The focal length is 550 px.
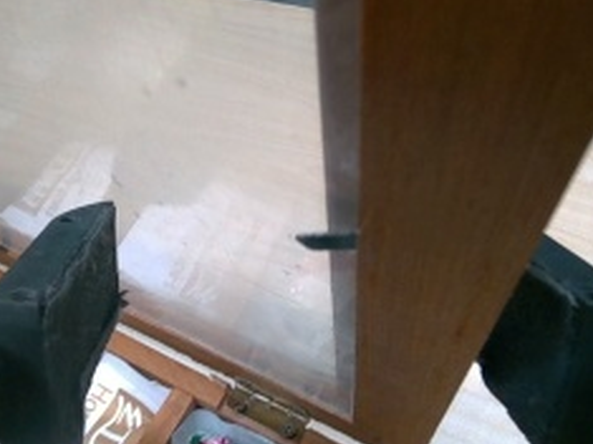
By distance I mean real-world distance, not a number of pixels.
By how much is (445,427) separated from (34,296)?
0.184 meters

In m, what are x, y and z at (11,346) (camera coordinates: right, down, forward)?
(-0.036, 0.016, 0.065)

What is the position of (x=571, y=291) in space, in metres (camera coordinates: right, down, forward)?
(0.035, 0.009, 0.075)

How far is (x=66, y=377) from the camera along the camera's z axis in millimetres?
72

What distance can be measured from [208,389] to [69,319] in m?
0.100

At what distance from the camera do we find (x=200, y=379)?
0.547 feet

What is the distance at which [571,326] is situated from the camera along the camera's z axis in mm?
74

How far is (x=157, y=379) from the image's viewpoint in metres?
0.169

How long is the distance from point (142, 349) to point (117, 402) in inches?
0.81

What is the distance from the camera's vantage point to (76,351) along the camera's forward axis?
0.246ft

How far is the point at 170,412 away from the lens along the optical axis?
16.0cm

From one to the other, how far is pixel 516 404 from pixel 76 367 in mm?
64

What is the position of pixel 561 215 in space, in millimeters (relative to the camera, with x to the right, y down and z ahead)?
(128, -3, 284)

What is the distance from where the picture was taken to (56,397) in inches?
2.70

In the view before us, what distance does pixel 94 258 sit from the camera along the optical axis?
80 mm

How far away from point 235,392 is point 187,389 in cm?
1.4

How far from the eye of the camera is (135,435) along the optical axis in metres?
0.170
